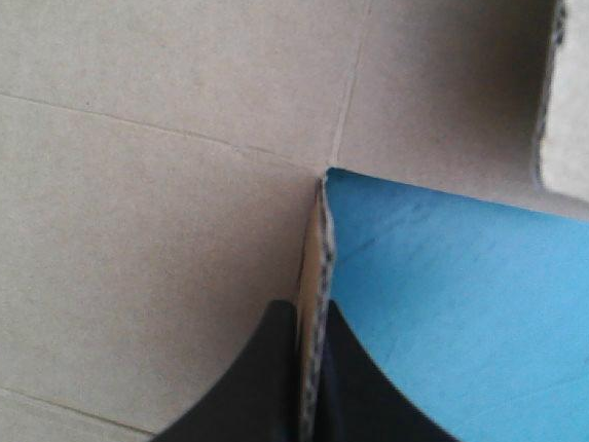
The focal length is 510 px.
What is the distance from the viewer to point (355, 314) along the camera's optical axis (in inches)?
7.26

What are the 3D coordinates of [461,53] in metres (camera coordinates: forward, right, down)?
(0.170, 0.056, -0.056)

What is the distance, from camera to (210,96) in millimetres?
176

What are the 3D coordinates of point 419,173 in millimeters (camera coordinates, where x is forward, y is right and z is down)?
(177, 44, -17)

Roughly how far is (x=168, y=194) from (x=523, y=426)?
0.152m

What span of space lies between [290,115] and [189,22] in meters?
0.047

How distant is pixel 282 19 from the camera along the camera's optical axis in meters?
0.172

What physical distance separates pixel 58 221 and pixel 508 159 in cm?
15.8

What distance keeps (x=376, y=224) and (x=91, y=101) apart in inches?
4.28

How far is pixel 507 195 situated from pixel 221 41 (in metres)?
0.112

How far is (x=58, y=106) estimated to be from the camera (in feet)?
0.583

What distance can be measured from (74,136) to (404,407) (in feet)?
0.490

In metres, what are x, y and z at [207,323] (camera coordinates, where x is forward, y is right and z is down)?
(0.183, -0.031, 0.036)

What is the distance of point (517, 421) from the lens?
0.187 metres

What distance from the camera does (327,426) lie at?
0.075 m

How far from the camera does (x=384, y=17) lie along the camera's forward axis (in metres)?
0.170

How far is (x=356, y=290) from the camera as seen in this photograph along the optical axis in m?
0.183

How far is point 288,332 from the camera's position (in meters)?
0.101
